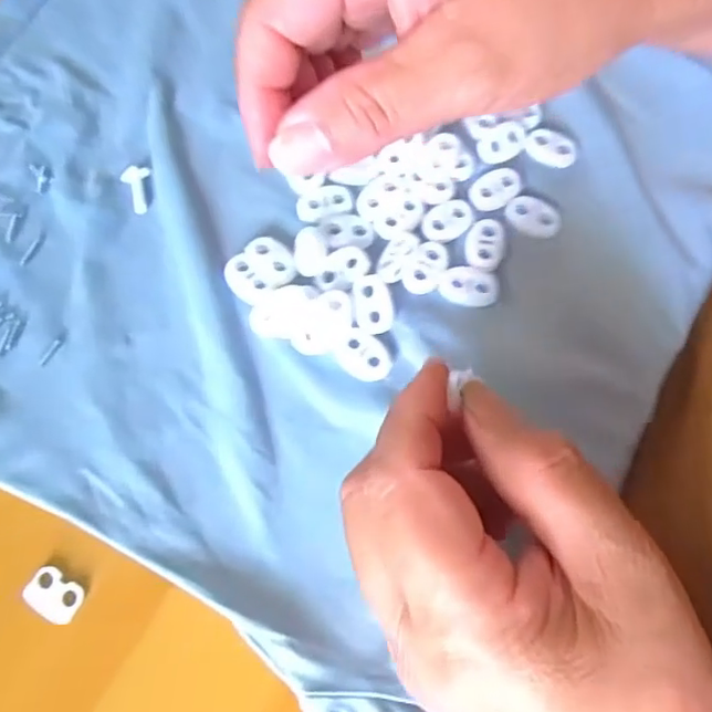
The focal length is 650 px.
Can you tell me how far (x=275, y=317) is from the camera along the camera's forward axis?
9.47 inches

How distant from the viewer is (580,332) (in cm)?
24.8

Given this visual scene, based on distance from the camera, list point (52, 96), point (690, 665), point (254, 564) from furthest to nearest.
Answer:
point (52, 96), point (254, 564), point (690, 665)

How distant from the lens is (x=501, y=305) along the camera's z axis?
0.250 meters

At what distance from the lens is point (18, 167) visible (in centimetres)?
26.8

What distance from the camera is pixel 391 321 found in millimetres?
244

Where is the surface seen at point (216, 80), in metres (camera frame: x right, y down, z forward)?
(-0.062, -0.122, 0.279)

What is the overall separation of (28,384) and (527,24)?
0.678 ft

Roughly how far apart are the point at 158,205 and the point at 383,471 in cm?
16.4

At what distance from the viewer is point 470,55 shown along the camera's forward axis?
151 mm

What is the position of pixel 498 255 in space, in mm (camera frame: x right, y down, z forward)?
(56, -40, 251)

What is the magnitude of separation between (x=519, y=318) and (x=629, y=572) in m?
0.116

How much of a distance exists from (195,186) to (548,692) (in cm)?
21.6

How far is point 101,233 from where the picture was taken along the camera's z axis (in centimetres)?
25.9

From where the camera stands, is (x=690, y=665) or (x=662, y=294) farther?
(x=662, y=294)

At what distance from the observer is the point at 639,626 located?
148 mm

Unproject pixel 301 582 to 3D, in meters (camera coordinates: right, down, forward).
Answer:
(-0.018, 0.074, 0.221)

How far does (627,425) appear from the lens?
23.5 centimetres

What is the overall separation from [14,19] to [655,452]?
33.1 centimetres

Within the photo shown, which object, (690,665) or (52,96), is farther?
(52,96)

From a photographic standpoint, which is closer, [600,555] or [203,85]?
[600,555]

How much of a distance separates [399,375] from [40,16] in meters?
0.235

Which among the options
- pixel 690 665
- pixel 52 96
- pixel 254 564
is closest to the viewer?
pixel 690 665
